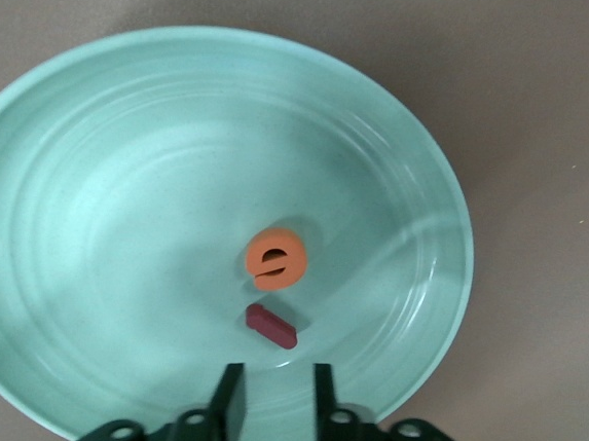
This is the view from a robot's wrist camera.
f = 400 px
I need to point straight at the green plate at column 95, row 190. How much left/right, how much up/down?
left by 6.8 centimetres, then up by 8.0 centimetres
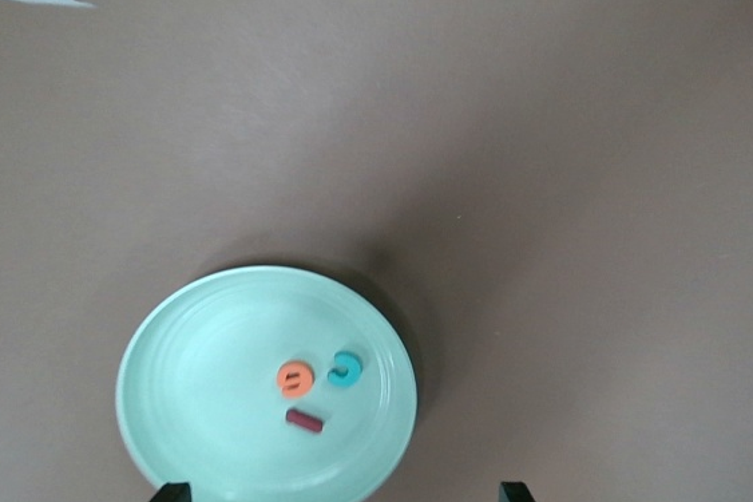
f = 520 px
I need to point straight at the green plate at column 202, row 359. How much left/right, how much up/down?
left by 11.1 centimetres, then up by 0.3 centimetres
